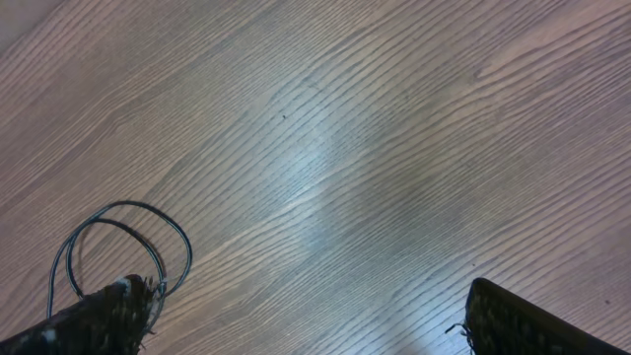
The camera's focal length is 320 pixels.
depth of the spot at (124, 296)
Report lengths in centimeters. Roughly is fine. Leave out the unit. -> 8
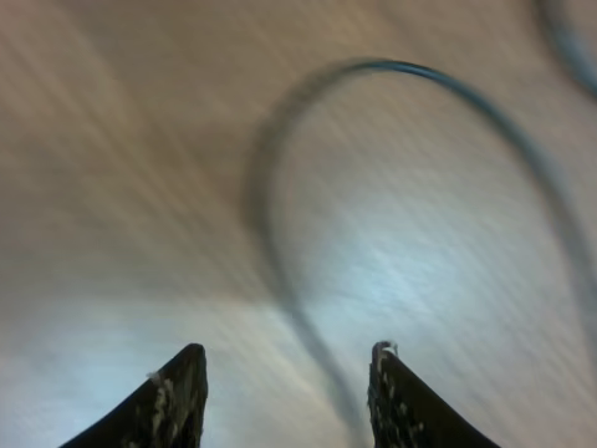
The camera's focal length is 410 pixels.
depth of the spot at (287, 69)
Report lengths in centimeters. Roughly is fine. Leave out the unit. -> 17
